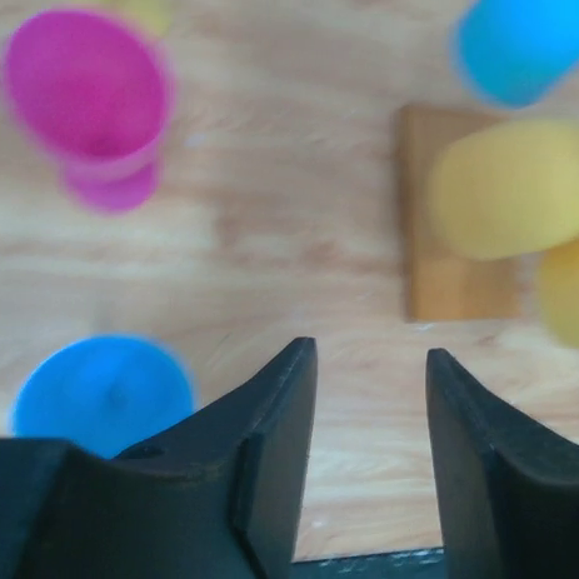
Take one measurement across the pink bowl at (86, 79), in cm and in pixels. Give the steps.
Physical span ≈ 7.9 cm
Opposite edges: (40, 145), (160, 55)
Span in pixels = √((160 − 40)² + (145 − 55)²) = 150 px
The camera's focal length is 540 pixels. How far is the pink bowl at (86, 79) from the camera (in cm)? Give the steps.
Distance = focal length × physical span ÷ span in pixels = 540 × 7.9 ÷ 150 = 28.4 cm
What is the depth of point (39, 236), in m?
0.41
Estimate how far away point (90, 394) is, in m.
0.28
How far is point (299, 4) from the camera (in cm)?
50.4
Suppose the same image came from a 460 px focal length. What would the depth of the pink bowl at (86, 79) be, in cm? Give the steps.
Distance = focal length × physical span ÷ span in pixels = 460 × 7.9 ÷ 150 = 24.2 cm
